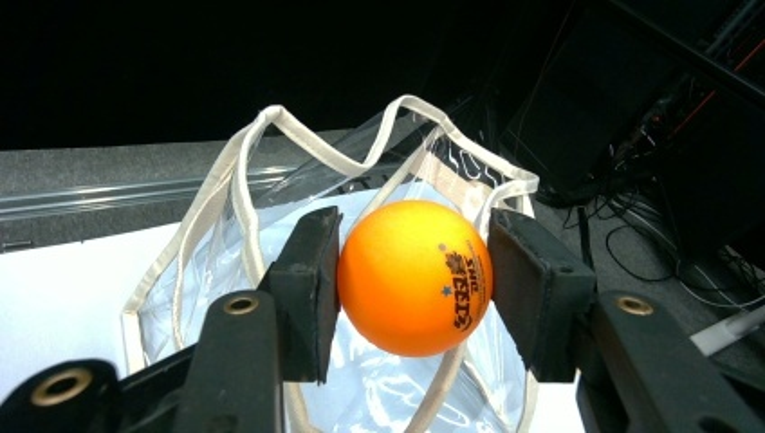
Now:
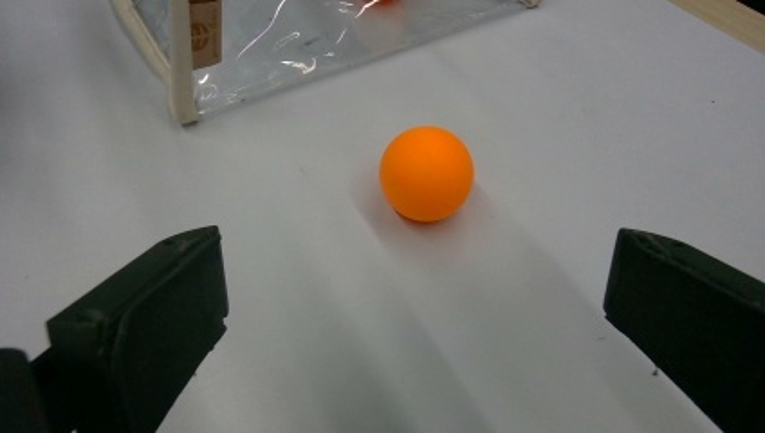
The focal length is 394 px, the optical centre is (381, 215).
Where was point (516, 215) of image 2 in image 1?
out of view
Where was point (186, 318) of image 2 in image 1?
on the gripper
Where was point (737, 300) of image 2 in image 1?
on the gripper
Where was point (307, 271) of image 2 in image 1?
out of view
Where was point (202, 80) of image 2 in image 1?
out of view
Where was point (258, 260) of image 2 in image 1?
out of view
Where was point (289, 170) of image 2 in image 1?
out of view
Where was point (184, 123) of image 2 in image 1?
out of view
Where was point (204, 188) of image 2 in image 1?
out of view
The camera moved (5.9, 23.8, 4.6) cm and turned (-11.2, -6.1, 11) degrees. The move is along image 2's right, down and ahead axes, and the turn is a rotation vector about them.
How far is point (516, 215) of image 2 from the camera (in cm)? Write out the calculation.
In image 1: out of view, so can't triangulate
Depth ≈ 18.2 cm
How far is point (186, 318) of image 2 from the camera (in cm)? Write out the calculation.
In image 1: it moves with the camera, so can't triangulate
Depth ≈ 6.9 cm
